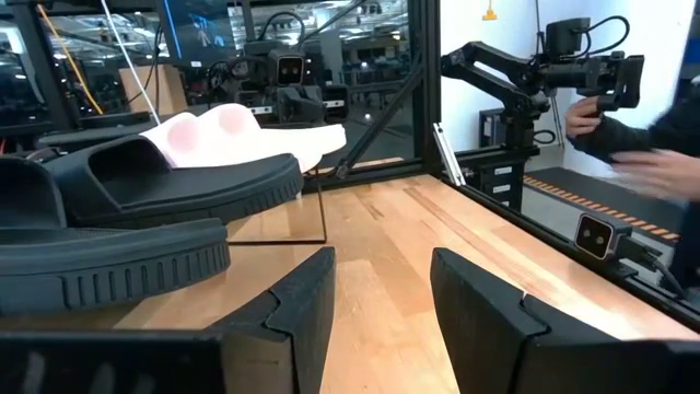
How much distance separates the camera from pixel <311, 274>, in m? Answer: 0.081
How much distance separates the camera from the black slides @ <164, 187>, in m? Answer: 0.254
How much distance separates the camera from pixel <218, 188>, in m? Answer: 0.238
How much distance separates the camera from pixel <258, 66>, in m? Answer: 0.567
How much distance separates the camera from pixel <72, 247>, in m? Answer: 0.127
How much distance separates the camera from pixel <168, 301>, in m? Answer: 0.429
